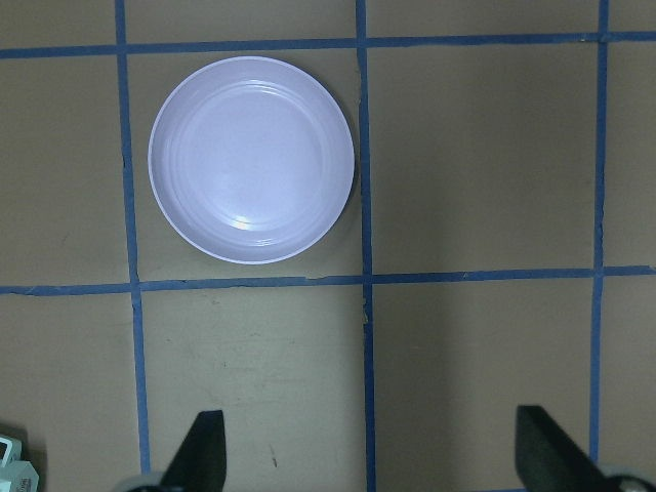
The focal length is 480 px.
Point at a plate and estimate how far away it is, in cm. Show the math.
Position in the image: (251, 144)
Edges: (251, 56), (251, 262)
Apparent size = 262 - 56 = 206 px
Actual size ≈ 20.1 cm
Distance from the camera = focal length · actual size / apparent size = 480 · 20.1 / 206 = 46.8 cm
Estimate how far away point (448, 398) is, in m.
0.510
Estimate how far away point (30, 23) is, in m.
0.479
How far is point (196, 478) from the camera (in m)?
0.119
